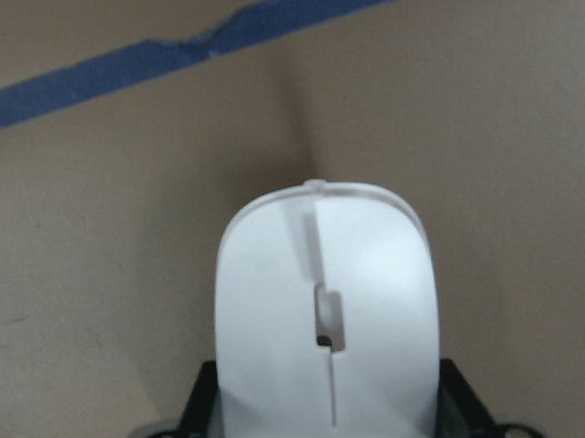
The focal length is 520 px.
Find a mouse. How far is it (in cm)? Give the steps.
Position in the image: (328, 324)
Endpoints: (215, 323), (437, 323)
Apparent size = 437 - 215 = 222 px
Real size: about 5.7 cm
Distance from the camera = focal length * real size / apparent size = 520 * 5.7 / 222 = 13.4 cm
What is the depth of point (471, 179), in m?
0.158
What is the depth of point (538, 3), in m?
0.143
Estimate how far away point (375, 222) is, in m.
0.128
